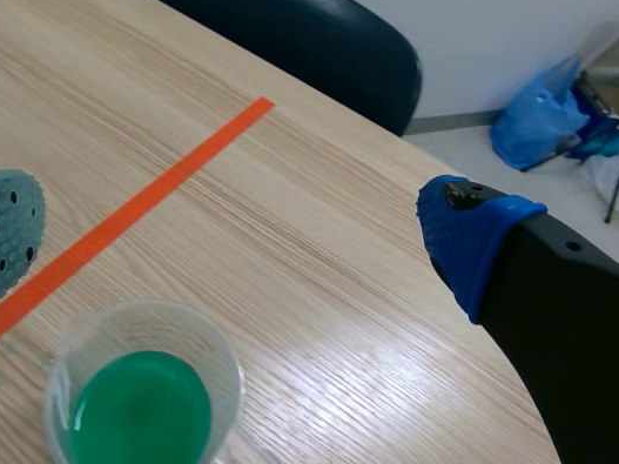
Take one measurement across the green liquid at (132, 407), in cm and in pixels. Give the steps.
Physical size ≈ 7.8 cm
Opposite edges: (75, 407), (209, 407)
Size in the image = 209 - 75 = 134 px
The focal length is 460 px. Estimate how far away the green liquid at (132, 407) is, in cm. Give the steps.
Distance from the camera = focal length * physical size / size in the image = 460 * 7.8 / 134 = 26.8 cm
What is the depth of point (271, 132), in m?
0.493
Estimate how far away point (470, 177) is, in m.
1.684
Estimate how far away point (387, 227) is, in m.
0.442
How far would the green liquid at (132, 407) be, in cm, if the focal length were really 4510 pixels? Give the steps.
Distance from the camera = focal length * physical size / size in the image = 4510 * 7.8 / 134 = 262.5 cm
